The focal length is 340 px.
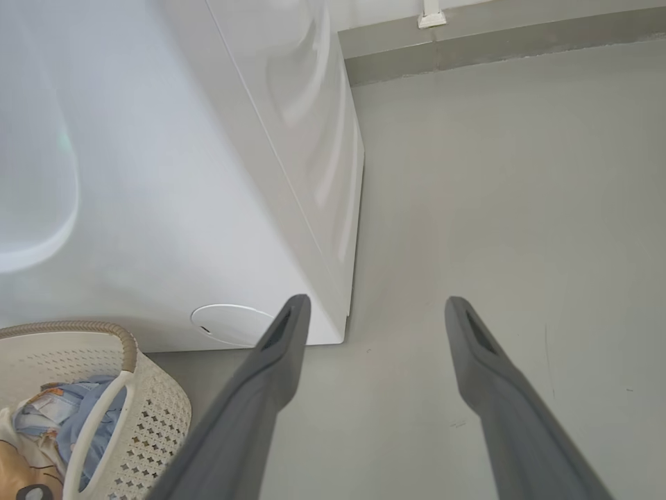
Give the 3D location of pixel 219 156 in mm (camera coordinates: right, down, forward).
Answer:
(-69, -57, 214)

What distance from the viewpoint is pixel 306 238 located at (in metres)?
0.316

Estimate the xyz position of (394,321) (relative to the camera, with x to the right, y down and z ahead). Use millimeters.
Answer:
(77, 90, 423)

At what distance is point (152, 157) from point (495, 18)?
2.873ft

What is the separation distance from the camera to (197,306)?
0.358m

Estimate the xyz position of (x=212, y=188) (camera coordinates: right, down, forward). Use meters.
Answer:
(-0.080, -0.041, 0.234)

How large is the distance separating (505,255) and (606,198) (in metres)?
0.177

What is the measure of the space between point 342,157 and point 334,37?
6.90 inches

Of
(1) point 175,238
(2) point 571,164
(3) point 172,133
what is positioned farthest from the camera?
(2) point 571,164

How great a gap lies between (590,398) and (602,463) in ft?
0.185

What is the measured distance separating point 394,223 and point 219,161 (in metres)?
0.356

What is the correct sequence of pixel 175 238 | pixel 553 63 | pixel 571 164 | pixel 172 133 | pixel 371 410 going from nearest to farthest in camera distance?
pixel 172 133 → pixel 175 238 → pixel 371 410 → pixel 571 164 → pixel 553 63

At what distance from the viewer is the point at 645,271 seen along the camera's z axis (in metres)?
0.362

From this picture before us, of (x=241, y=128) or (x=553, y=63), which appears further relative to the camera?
(x=553, y=63)

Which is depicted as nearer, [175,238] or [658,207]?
[175,238]

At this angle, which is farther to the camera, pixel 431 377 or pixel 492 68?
pixel 492 68

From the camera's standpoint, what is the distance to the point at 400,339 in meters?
0.404

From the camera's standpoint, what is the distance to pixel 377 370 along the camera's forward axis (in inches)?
15.33

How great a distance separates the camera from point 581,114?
0.565 metres

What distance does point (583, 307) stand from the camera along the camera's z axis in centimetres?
36.0

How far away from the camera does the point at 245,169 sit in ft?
0.737

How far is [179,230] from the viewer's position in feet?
0.884

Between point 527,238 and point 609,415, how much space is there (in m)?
0.228
